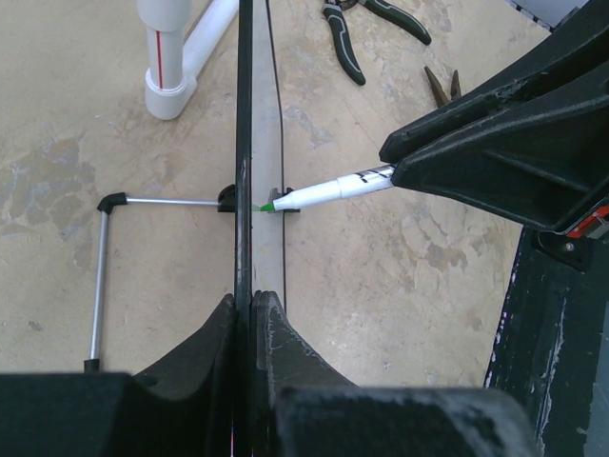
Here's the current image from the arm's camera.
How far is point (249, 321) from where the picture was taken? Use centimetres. It's roughly 12 cm from the lens.
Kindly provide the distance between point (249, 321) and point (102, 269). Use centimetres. Roughly 24 cm in a straight line.
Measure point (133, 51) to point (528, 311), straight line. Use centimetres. That's roughly 47 cm.
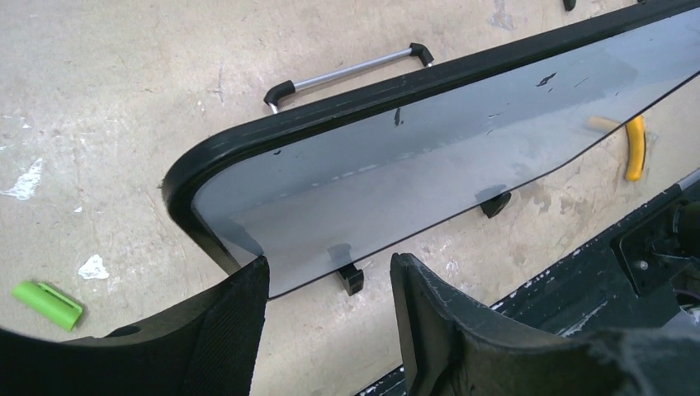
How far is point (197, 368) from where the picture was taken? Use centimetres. It's roughly 7 cm from the lens.
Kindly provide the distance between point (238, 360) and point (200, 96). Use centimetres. Roughly 23 cm in a straight line.
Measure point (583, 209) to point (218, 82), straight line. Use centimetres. That's roughly 37 cm.
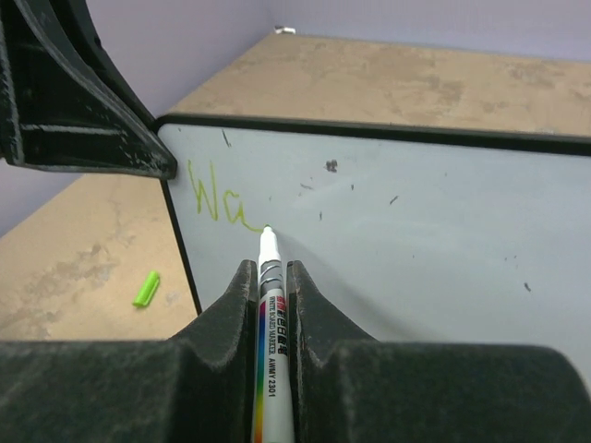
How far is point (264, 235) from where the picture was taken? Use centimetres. It's roughly 19 cm from the lens.
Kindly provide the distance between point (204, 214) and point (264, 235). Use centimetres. Roughly 6 cm in a straight line.
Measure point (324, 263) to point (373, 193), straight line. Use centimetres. That's roughly 5 cm.
